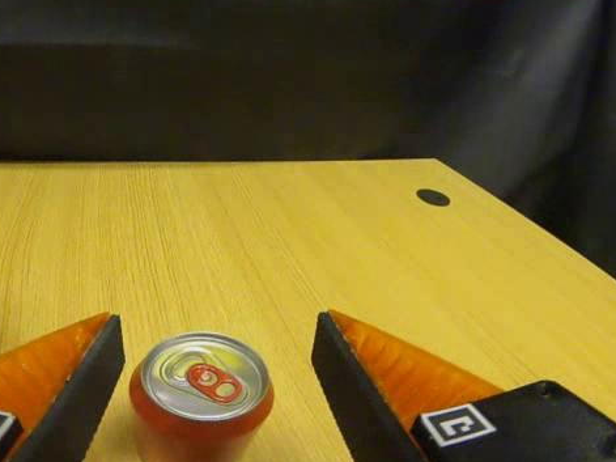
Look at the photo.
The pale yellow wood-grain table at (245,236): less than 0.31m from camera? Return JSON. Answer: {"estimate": false}
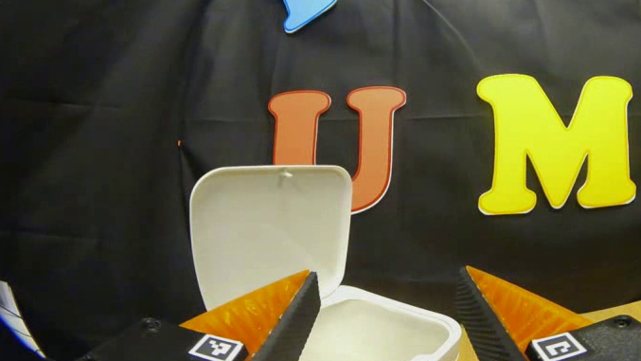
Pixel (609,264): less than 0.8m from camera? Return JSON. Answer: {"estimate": true}
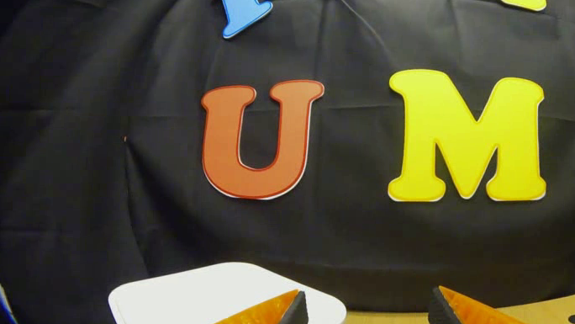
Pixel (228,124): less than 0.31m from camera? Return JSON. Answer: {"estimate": false}
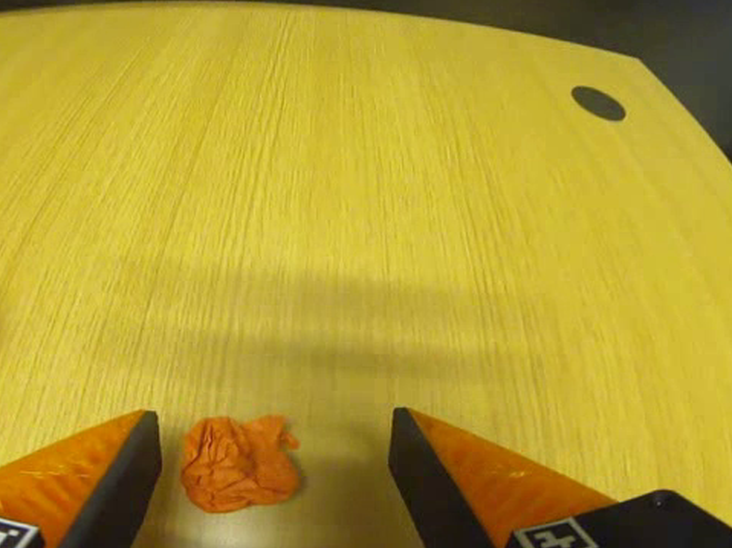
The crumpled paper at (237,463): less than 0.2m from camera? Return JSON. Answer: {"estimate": true}
